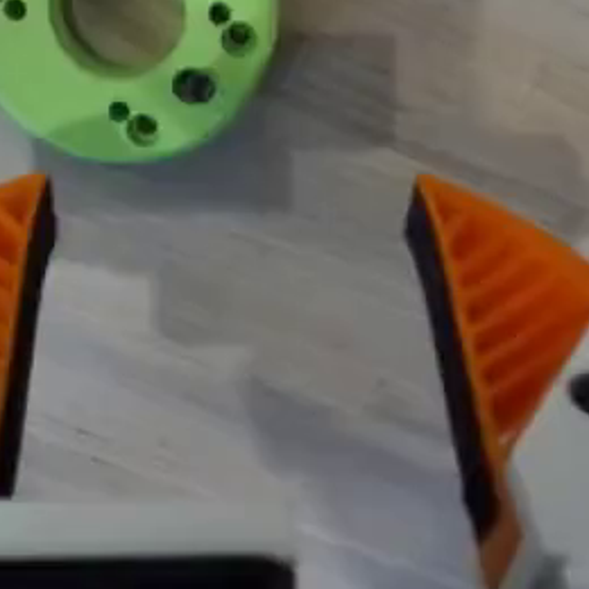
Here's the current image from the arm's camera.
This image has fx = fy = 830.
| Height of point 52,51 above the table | 19 millimetres |
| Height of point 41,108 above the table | 19 millimetres |
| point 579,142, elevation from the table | 0 millimetres |
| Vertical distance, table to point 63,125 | 19 millimetres |
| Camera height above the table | 251 millimetres |
